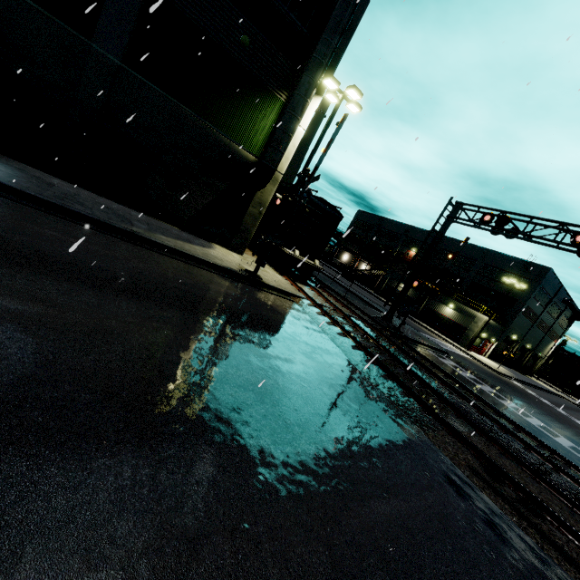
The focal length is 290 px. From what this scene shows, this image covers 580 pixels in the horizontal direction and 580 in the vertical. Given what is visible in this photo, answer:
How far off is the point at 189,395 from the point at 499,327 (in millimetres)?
47404

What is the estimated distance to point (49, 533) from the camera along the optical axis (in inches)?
86.8

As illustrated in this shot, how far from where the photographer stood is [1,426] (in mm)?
2705

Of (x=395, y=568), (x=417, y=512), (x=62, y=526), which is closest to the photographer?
(x=62, y=526)

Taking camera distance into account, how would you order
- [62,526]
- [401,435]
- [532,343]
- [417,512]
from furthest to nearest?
[532,343]
[401,435]
[417,512]
[62,526]

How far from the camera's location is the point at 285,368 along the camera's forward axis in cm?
679

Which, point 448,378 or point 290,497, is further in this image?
point 448,378

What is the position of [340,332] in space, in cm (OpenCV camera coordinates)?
(208, 174, 1199)

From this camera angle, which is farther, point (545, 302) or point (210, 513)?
point (545, 302)

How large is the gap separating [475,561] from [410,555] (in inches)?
52.7

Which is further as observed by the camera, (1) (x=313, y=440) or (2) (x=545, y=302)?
(2) (x=545, y=302)

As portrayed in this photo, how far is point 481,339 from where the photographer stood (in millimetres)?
39500

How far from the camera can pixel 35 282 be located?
4996 mm

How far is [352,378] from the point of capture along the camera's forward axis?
8.38 m

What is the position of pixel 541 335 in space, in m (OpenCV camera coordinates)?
(43.17, 7.86, 49.78)

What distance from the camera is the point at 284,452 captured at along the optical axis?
425 cm

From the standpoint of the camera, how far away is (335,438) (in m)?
5.23

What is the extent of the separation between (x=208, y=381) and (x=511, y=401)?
22.4m

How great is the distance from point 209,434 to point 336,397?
12.0ft

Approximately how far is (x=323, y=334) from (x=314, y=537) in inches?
314

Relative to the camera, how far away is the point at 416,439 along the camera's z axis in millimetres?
6812

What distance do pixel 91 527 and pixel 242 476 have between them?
1.59 m

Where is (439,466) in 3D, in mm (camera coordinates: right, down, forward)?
(3189, 3770, 6203)
